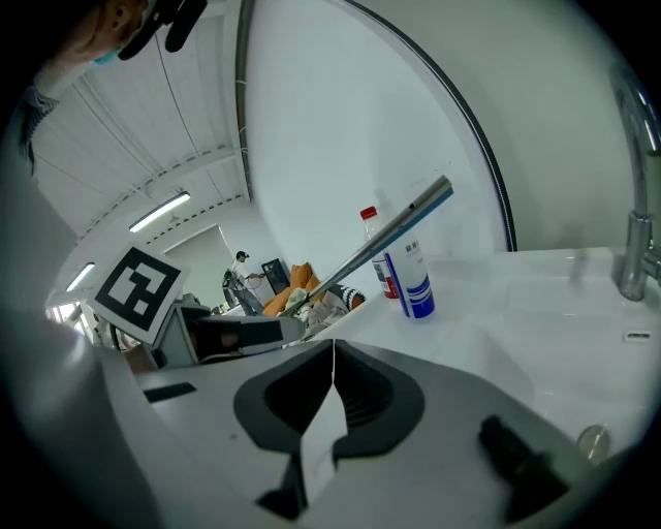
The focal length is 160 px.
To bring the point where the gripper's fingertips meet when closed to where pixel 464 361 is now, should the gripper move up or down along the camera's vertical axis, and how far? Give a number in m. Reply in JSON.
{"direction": "down", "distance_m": 0.068}

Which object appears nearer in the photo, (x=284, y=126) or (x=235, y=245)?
(x=284, y=126)

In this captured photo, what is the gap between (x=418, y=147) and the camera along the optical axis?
270 mm

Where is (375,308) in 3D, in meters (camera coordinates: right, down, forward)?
(0.100, 0.106, 0.359)

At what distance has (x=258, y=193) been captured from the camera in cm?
244.0

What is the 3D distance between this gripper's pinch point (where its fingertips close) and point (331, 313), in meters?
0.83

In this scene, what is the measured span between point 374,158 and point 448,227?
0.906 feet

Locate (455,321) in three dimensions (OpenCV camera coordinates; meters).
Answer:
(0.199, 0.094, 0.207)

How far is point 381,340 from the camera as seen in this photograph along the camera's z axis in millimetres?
258

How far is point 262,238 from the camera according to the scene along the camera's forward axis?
3.69 meters

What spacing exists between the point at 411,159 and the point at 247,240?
4.04 metres

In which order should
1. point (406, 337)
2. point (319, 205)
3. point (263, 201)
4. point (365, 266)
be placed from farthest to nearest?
point (263, 201)
point (319, 205)
point (365, 266)
point (406, 337)

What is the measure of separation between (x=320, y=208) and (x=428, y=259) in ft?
2.02

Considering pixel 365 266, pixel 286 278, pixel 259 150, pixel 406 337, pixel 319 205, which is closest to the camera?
pixel 406 337

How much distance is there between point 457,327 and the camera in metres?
0.20

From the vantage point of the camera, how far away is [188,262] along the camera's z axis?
3.12 metres

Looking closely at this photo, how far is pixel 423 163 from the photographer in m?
0.28

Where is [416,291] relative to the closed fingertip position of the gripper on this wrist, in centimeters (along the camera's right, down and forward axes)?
(14.5, -0.7, 13.2)

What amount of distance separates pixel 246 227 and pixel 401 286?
4.15m

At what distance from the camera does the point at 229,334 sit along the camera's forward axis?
11.0 cm

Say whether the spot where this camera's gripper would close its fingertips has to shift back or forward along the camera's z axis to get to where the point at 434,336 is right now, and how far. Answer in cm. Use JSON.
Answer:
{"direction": "forward", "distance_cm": 10.0}

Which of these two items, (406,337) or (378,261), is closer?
(406,337)

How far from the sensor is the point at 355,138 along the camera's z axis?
400 millimetres

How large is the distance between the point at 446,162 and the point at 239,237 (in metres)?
4.21

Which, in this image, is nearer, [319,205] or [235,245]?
[319,205]

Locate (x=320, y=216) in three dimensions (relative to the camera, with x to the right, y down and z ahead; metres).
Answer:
(-0.072, -0.272, 0.862)

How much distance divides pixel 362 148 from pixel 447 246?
0.37m
